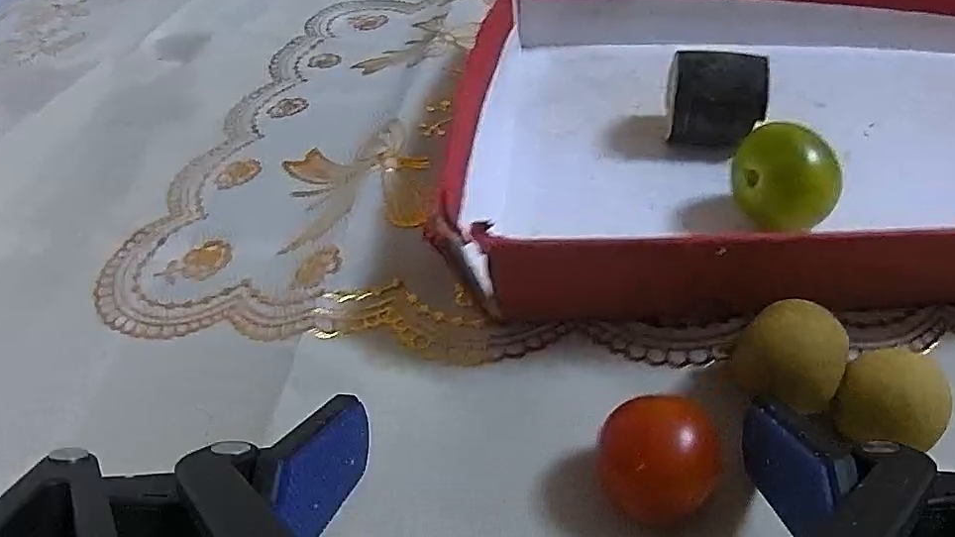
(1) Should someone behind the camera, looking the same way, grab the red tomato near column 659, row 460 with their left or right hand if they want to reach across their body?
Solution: left
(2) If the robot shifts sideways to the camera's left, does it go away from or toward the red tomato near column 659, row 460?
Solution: away from
